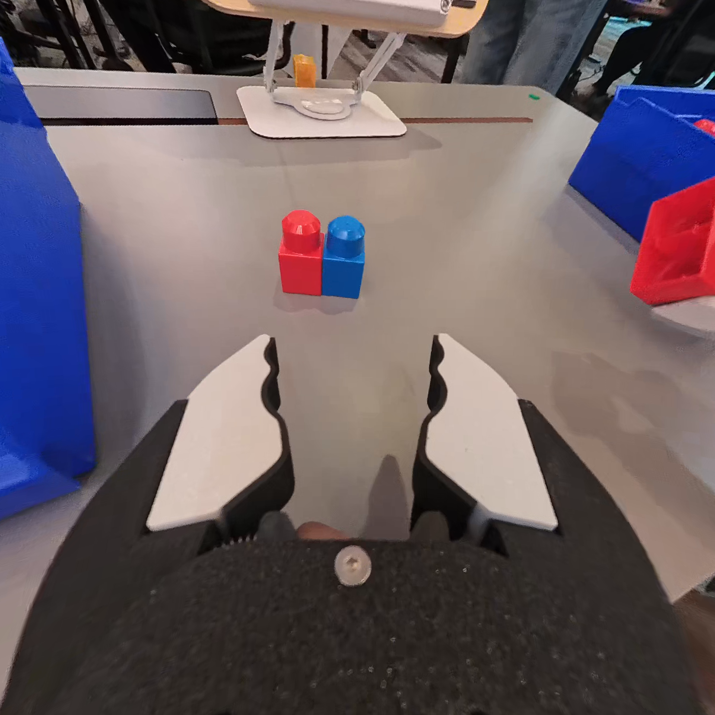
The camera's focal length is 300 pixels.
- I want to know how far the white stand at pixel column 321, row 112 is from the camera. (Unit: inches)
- 16.8 in
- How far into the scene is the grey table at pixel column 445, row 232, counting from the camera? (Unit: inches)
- 12.7 in
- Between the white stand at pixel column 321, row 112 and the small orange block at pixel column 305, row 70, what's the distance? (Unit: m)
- 0.122 m
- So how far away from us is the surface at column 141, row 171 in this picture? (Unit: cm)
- 31.4 cm
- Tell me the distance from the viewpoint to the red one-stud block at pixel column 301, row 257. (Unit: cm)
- 21.8 cm
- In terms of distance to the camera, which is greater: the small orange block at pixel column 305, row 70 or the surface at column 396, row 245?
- the small orange block at pixel column 305, row 70
